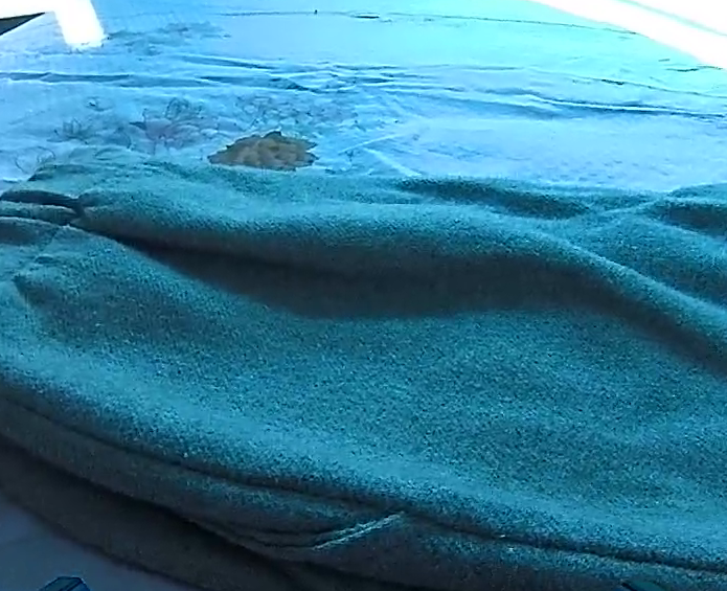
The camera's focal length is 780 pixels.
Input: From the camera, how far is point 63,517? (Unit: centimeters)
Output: About 19.4 centimeters.
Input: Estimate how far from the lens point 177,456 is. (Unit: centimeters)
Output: Its depth is about 18.1 centimeters.
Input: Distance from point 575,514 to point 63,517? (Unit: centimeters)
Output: They're about 13.3 centimeters apart.
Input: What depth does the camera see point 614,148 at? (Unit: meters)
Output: 0.456 meters.
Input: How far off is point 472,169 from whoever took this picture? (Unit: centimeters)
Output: 42.1 centimeters from the camera.
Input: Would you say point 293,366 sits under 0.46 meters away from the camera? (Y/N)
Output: Y.
